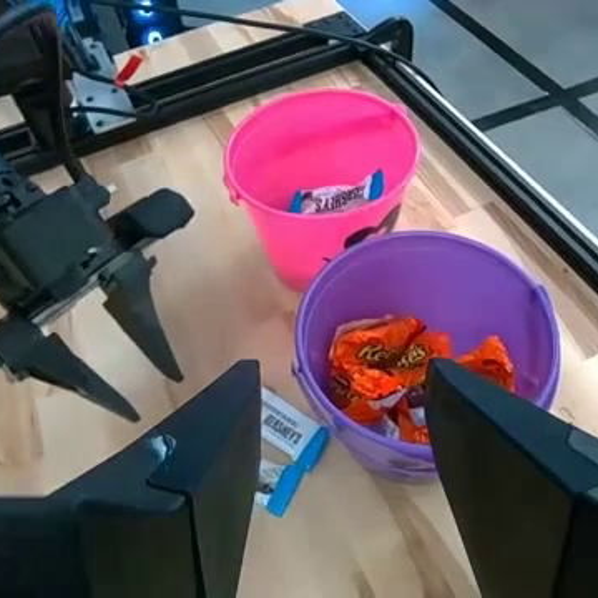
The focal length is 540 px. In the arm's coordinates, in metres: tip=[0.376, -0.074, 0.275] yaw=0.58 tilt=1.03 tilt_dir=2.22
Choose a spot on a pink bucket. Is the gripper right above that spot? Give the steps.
Pink bucket: at (321, 135)
Going straight down, the gripper lands: below the picture
Gap right in the picture ≈ -0.017 m
Gap up in the picture ≈ 0.350 m
Picture right, in the arm's axes = (cos(yaw), sin(yaw)) = (cos(0.58), sin(0.58)) = (0.836, 0.548)
Picture up, in the arm's axes = (-sin(yaw), cos(yaw)) = (-0.548, 0.836)
Move = gap right × picture right + gap up × picture up = -0.017 × (0.836, 0.548) + 0.350 × (-0.548, 0.836) = (-0.206, 0.283) m
Target = tip + move = (0.376, -0.074) + (-0.206, 0.283) = (0.170, 0.209) m
Length of the move = √((-0.206)² + 0.283²) = 0.350 m
Lined up (within 0.02 m)? 0.350 ≥ 0.02, so no
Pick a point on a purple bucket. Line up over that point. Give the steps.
Purple bucket: at (426, 274)
Going straight down, the gripper lands: below the picture
Gap right in the picture ≈ 0.050 m
Gap up in the picture ≈ 0.187 m
Picture right, in the arm's axes = (cos(yaw), sin(yaw)) = (cos(0.58), sin(0.58)) = (0.836, 0.548)
Picture up, in the arm's axes = (-sin(yaw), cos(yaw)) = (-0.548, 0.836)
Move = gap right × picture right + gap up × picture up = 0.050 × (0.836, 0.548) + 0.187 × (-0.548, 0.836) = (-0.061, 0.184) m
Target = tip + move = (0.376, -0.074) + (-0.061, 0.184) = (0.315, 0.110) m
Length of the move = √((-0.061)² + 0.184²) = 0.194 m
Lined up before the move (within 0.02 m)? 0.194 ≥ 0.02, so no
